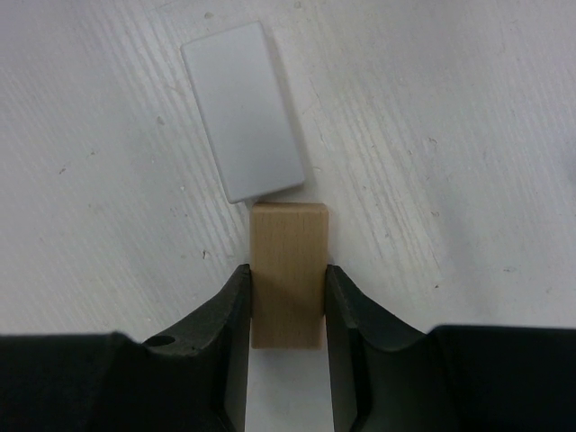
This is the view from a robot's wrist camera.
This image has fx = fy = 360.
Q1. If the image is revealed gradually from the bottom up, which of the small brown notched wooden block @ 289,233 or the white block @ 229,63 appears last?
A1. the white block

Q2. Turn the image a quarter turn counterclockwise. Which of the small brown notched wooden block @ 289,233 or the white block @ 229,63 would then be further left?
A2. the white block

